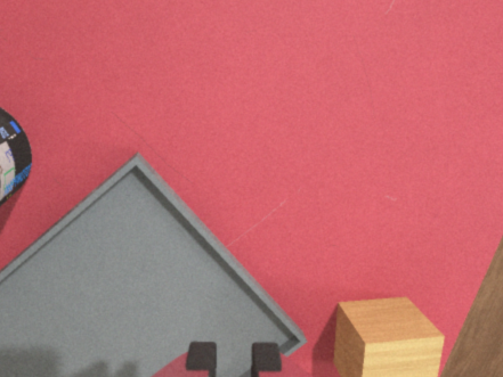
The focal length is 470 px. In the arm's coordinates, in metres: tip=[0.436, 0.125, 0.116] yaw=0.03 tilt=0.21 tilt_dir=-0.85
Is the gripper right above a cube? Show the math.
Cube: at (387, 352)
Going straight down, the gripper lands at: (202, 207)
Gap right in the image ~ 0.101 m
Gap up in the image ~ -0.074 m
Image right, in the arm's axes = (cos(yaw), sin(yaw)) = (cos(0.03), sin(0.03)) = (1.000, 0.030)
Image up, in the arm's axes = (-sin(yaw), cos(yaw)) = (-0.030, 1.000)
Move = gap right * image right + gap up * image up = 0.101 * (1.000, 0.030) + (-0.074) * (-0.030, 1.000) = (0.103, -0.071) m
Goal = tip + move = (0.436, 0.125) + (0.103, -0.071) = (0.539, 0.054) m
Length of the move = sqrt(0.103**2 + (-0.071)**2) = 0.125 m
Lined up (within 0.02 m)? 0.125 >= 0.02, so no
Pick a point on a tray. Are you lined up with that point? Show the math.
Tray: at (83, 325)
Going straight down, the gripper lands at: (202, 207)
Gap right in the image ~ -0.072 m
Gap up in the image ~ -0.072 m
Image right, in the arm's axes = (cos(yaw), sin(yaw)) = (cos(0.03), sin(0.03)) = (1.000, 0.030)
Image up, in the arm's axes = (-sin(yaw), cos(yaw)) = (-0.030, 1.000)
Move = gap right * image right + gap up * image up = -0.072 * (1.000, 0.030) + (-0.072) * (-0.030, 1.000) = (-0.070, -0.074) m
Goal = tip + move = (0.436, 0.125) + (-0.070, -0.074) = (0.366, 0.051) m
Length of the move = sqrt((-0.070)**2 + (-0.074)**2) = 0.102 m
Lined up (within 0.02 m)? 0.102 >= 0.02, so no
